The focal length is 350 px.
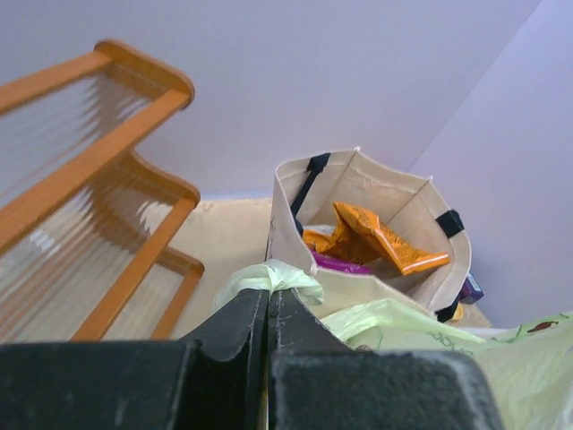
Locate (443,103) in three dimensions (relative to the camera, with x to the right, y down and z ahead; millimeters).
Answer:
(362, -274, 829)

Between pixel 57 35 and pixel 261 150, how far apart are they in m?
0.360

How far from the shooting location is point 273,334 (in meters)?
0.080

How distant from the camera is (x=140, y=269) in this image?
1.170ft

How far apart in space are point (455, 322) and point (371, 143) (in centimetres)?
43.8

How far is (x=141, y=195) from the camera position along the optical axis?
0.465 meters

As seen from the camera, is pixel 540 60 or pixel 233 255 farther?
pixel 540 60

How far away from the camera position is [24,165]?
0.412 m

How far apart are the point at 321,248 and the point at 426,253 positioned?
15.4 centimetres

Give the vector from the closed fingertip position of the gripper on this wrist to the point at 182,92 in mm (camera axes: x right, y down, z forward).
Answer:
(-107, -156, 216)

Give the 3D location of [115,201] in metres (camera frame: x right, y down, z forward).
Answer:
(-0.247, -0.023, 0.483)

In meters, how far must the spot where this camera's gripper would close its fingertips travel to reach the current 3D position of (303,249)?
0.202

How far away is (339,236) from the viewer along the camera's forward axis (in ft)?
1.732

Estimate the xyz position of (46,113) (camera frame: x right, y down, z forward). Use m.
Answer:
(-0.269, -0.114, 0.376)

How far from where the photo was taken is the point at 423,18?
60.5 cm

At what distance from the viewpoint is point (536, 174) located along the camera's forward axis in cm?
74.3

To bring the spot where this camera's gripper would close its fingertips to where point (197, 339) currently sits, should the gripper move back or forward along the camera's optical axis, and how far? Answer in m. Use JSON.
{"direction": "back", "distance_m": 0.074}

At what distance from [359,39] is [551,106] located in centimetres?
45.1

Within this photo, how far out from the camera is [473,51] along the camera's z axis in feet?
2.405

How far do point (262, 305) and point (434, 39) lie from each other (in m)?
0.720

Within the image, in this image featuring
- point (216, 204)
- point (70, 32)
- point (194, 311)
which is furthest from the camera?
point (216, 204)

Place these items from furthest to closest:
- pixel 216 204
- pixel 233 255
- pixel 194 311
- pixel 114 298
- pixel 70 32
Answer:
1. pixel 216 204
2. pixel 233 255
3. pixel 194 311
4. pixel 70 32
5. pixel 114 298

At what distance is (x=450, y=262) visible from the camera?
50.5 centimetres

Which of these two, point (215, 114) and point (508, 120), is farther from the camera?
point (508, 120)

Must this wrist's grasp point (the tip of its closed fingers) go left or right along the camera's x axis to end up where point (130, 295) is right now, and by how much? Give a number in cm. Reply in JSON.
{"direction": "left", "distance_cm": 14.9}

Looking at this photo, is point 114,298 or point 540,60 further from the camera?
point 540,60

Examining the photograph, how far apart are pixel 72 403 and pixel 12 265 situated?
1.674 feet
